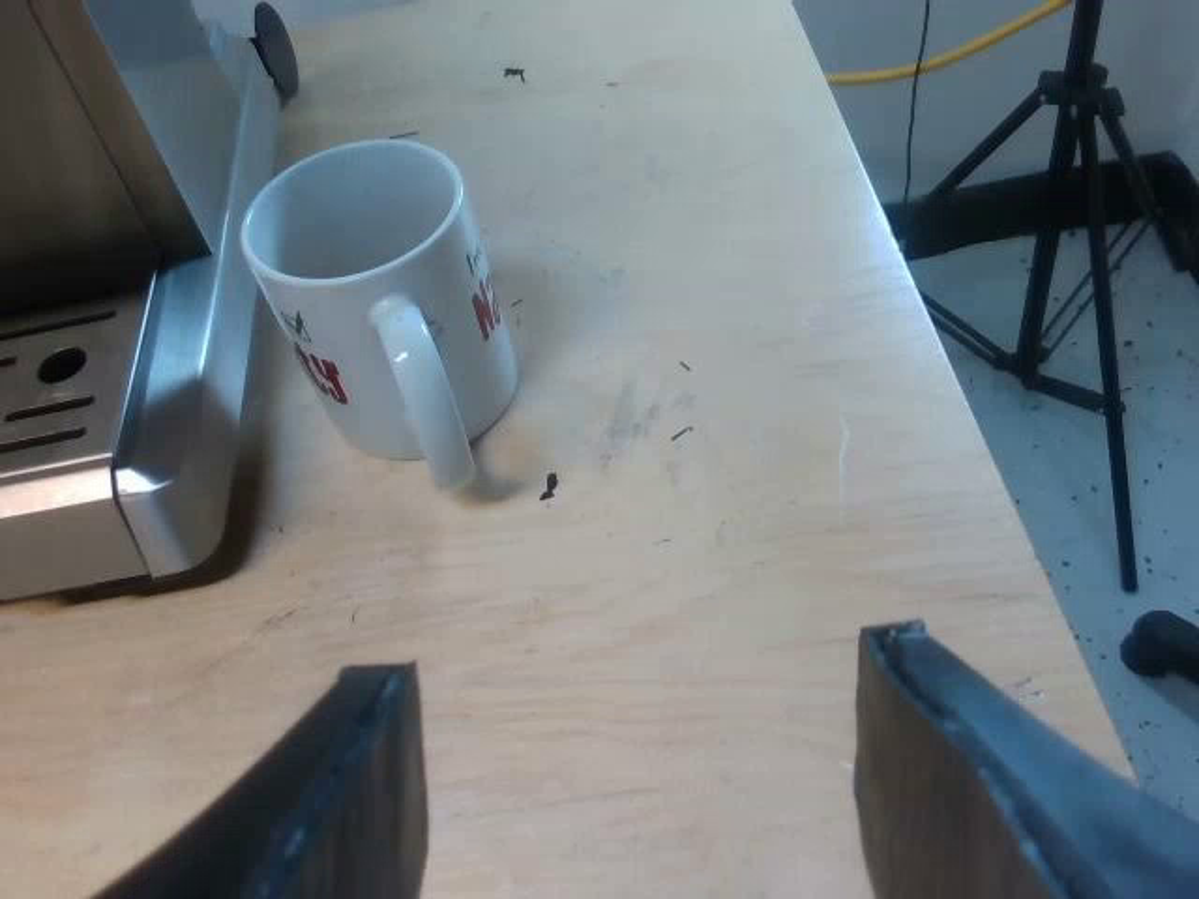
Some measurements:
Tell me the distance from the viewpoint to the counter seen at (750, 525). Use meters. 0.418 meters
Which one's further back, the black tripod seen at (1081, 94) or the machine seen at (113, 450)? the black tripod
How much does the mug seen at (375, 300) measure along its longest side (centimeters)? 14.0 centimeters
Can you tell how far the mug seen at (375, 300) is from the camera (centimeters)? 39.6 centimeters
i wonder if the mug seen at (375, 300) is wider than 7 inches no
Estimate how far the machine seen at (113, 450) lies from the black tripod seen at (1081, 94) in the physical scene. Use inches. 39.1 inches
